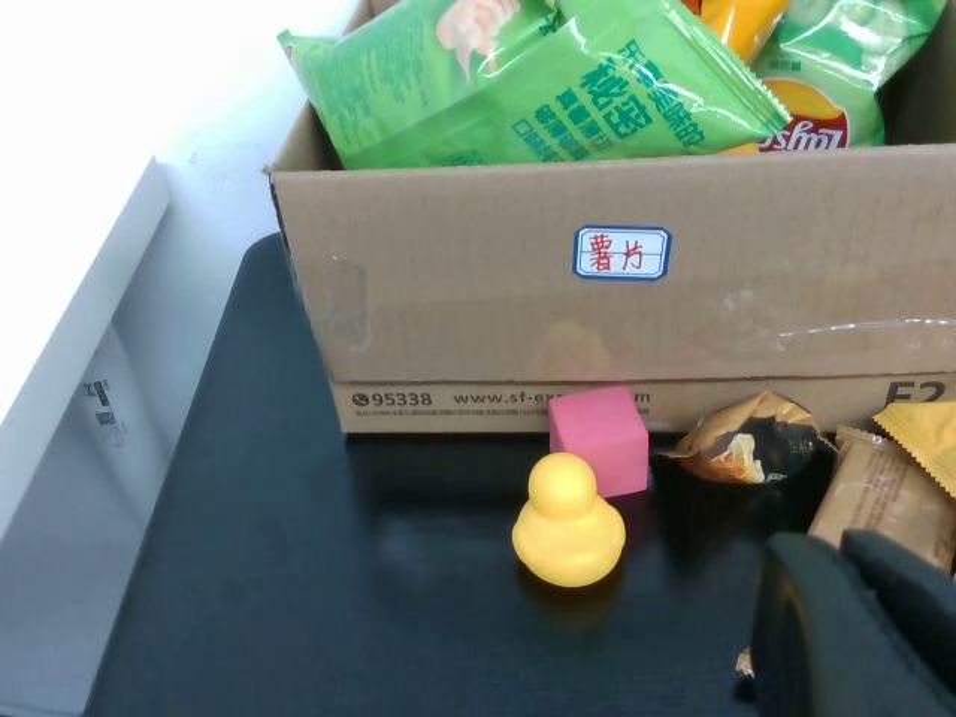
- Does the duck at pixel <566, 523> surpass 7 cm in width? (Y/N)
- N
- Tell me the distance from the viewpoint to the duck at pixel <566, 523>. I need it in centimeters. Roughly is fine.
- 37 cm
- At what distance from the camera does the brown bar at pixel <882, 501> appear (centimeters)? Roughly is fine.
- 36 cm
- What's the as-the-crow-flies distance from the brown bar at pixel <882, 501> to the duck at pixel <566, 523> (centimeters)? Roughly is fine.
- 12 cm
